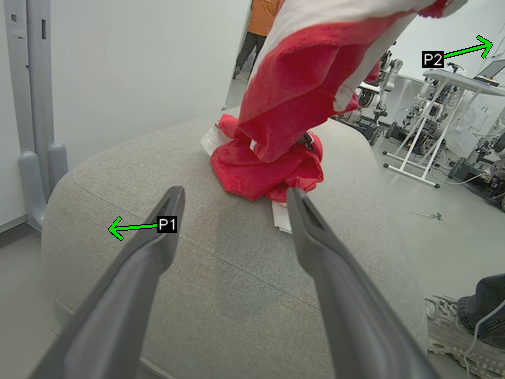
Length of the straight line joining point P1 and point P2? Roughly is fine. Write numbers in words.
Three hundred seventy-one centimetres
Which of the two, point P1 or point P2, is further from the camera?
Point P2
